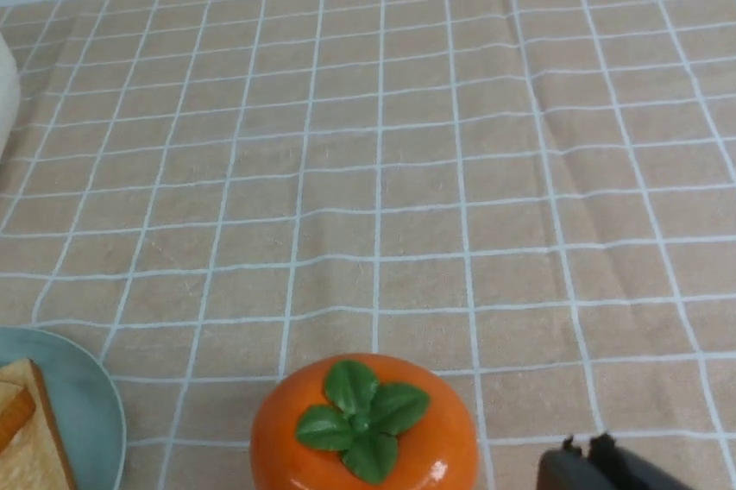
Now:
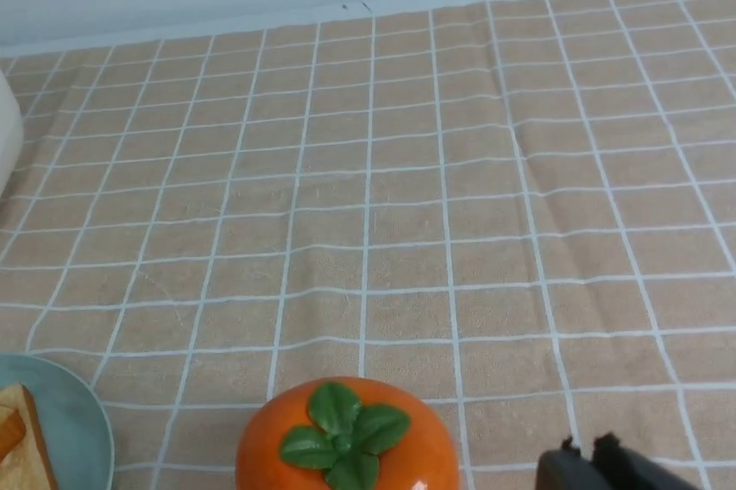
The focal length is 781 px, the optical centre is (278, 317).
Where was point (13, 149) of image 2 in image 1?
[11, 109]
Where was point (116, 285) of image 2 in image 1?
[122, 253]
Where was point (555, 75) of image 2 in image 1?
[573, 22]
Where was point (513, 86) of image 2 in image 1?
[530, 34]
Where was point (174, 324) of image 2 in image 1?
[183, 294]
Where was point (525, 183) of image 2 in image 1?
[542, 140]
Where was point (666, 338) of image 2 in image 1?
[688, 305]
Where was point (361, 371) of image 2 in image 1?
[374, 342]
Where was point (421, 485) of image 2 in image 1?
[440, 465]
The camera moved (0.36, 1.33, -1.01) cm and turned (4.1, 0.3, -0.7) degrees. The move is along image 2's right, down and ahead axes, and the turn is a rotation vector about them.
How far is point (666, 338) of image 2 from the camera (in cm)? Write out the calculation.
Same point in image 1: (688, 305)
Lens distortion: small
Corrected for the turn = (688, 305) rotated by (-4.1, -0.3, 0.7) degrees = (683, 366)
Parallax in y = 366 - 338 = 28 px
Pixels from centre = 366 - 317 = 49 px
Depth = (focal length × move down - pixels from centre × move ahead) / parallax = (781 × 1.33 - 49 × (-1.01)) / 28 = (1038.73 - (-49.49)) / 28 = 1088.22 / 28 = 38.9 cm
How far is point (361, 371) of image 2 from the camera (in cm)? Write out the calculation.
Same point in image 1: (374, 342)
Lens distortion: small
Corrected for the turn = (374, 342) rotated by (-4.1, -0.3, 0.7) degrees = (370, 399)
Parallax in y = 399 - 371 = 28 px
Pixels from centre = 399 - 317 = 82 px
Depth = (focal length × move down - pixels from centre × move ahead) / parallax = (781 × 1.33 - 82 × (-1.01)) / 28 = (1038.73 - (-82.82)) / 28 = 1121.55 / 28 = 40.1 cm
